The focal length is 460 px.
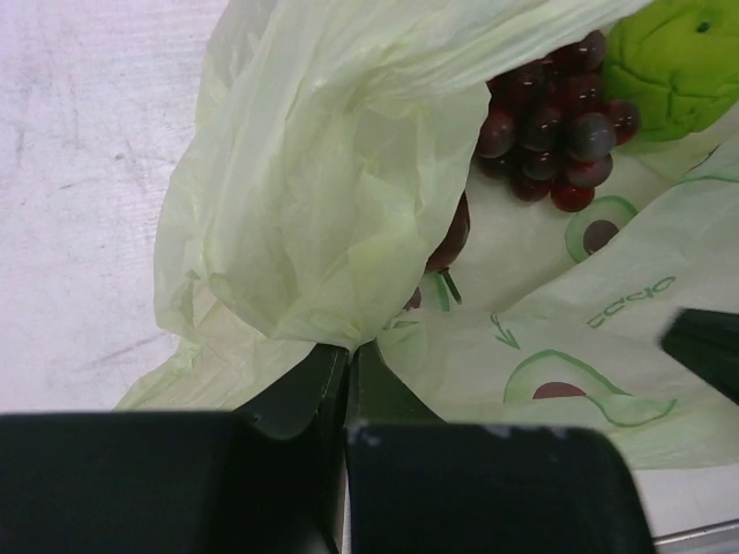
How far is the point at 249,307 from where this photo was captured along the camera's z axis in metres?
0.114

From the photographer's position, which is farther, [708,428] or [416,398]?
[708,428]

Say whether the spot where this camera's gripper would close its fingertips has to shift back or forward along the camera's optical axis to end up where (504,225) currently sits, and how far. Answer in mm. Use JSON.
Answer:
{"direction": "forward", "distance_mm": 102}

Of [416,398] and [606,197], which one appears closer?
[416,398]

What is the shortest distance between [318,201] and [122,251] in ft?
0.552

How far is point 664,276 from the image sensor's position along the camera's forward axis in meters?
0.230

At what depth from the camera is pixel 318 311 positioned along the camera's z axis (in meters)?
0.118

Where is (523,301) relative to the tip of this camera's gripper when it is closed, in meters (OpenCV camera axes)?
(0.088, -0.007, 0.091)

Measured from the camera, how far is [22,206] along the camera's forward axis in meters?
0.227

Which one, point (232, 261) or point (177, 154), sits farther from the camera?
point (177, 154)

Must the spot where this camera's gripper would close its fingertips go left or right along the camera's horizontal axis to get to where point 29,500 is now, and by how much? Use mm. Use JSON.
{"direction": "left", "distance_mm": 17}

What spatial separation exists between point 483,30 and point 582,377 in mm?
182

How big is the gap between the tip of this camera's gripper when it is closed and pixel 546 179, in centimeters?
13.7

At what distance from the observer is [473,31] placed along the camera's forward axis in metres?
0.097

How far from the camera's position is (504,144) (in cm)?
20.2

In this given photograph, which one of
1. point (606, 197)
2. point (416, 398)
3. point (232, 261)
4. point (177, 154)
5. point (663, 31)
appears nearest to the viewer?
point (416, 398)

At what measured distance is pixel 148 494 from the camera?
30 mm

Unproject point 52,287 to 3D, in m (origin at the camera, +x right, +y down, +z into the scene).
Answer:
(-0.162, 0.003, 0.231)

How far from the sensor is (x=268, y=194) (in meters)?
0.104

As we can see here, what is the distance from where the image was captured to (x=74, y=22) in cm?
22.3

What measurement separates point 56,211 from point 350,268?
0.190m

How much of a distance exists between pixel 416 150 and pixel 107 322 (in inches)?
7.60

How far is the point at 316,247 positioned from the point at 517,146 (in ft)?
0.462

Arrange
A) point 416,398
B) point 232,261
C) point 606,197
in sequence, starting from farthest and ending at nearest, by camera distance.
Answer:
1. point 606,197
2. point 232,261
3. point 416,398

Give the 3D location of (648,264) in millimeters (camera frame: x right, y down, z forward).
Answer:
(146, -9, 234)

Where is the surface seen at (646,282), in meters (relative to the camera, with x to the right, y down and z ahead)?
(0.144, 0.000, 0.232)

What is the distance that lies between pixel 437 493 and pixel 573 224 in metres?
0.255
